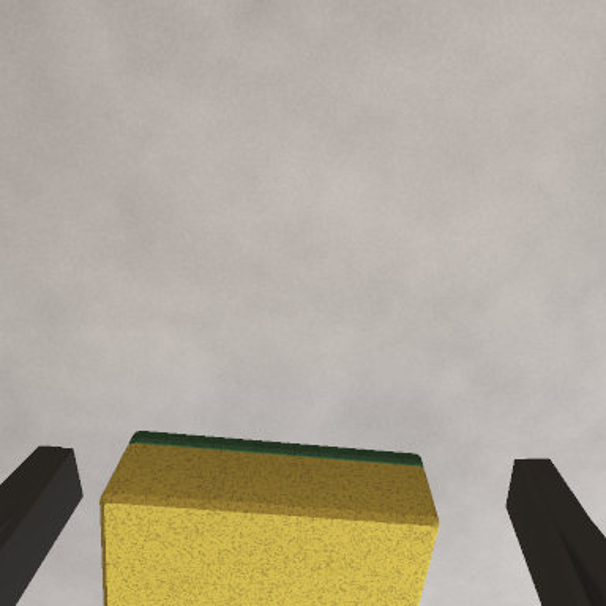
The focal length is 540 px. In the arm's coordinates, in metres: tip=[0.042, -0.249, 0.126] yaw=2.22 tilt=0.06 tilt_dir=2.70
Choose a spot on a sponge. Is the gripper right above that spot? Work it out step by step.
Sponge: at (264, 524)
Going straight down, the gripper lands at: (300, 362)
Gap right in the picture: about -0.010 m
Gap up in the picture: about -0.036 m
Picture right, in the arm's axes = (cos(yaw), sin(yaw)) = (cos(2.22), sin(2.22)) = (-0.605, 0.797)
Picture up, in the arm's axes = (-sin(yaw), cos(yaw)) = (-0.797, -0.605)
Move = gap right * picture right + gap up * picture up = -0.010 * (-0.605, 0.797) + (-0.036) * (-0.797, -0.605) = (0.035, 0.014) m
New position = tip + move = (0.042, -0.249) + (0.035, 0.014) = (0.077, -0.235) m
Length of the move = sqrt(0.035^2 + 0.014^2) = 0.038 m
Lined up (within 0.02 m)? 0.038 >= 0.02, so no
